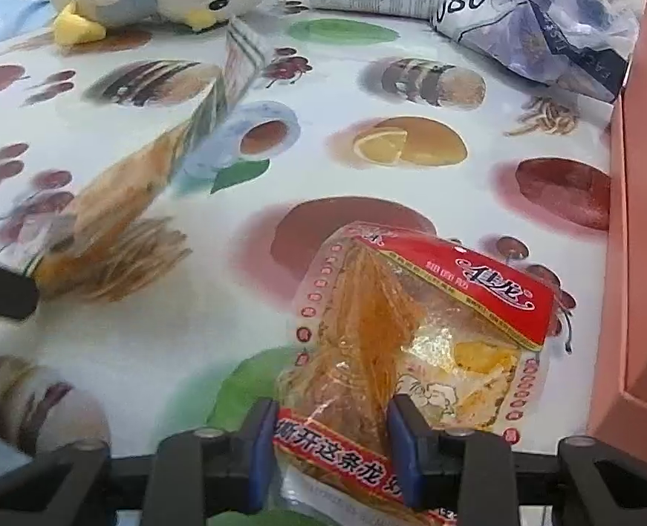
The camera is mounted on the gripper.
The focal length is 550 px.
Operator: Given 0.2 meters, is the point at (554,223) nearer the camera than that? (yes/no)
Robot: no
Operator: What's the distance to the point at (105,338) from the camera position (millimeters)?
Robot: Roughly 212 millimeters from the viewpoint.
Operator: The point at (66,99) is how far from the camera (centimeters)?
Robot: About 38.8 centimeters.
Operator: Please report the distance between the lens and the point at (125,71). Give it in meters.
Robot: 0.430 meters or so.
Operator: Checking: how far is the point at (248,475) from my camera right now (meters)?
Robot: I'd say 0.089 meters.
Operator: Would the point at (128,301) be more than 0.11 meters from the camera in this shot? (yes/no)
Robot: yes
